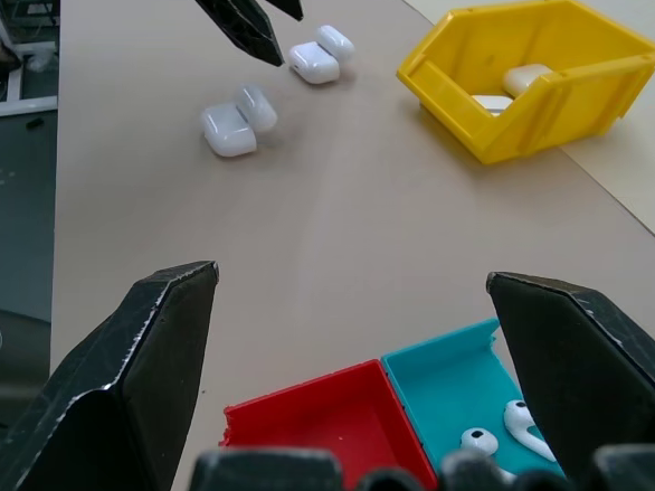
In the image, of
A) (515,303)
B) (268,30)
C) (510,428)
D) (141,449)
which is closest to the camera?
(141,449)

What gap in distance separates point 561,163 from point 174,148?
0.309 meters

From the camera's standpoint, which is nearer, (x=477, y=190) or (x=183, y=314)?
(x=183, y=314)

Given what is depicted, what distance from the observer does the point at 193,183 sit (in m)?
0.316

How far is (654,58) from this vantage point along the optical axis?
327mm

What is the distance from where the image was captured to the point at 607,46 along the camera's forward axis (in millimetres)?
358

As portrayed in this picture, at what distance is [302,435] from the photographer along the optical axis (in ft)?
0.669

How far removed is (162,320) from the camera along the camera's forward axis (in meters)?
0.067

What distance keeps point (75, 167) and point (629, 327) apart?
349 millimetres

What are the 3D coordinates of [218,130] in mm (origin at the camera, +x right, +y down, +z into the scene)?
(-81, -86, 328)

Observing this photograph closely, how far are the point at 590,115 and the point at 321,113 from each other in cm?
21.7

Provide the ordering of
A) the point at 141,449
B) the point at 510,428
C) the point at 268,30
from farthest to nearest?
the point at 268,30, the point at 510,428, the point at 141,449

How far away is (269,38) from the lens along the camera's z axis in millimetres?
304

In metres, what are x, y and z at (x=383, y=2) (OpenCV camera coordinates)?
(0.071, -0.304, 0.552)

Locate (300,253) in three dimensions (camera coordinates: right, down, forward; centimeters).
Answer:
(-1.7, 0.5, 28.2)

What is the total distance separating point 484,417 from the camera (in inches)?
8.47

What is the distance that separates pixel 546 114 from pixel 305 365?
9.62 inches

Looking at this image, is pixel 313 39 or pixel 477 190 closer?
pixel 477 190

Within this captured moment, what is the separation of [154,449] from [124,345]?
1.6cm

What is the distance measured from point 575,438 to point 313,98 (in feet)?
1.219

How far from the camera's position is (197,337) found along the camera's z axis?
0.085m

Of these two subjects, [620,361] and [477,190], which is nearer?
[620,361]

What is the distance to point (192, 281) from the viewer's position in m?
0.083
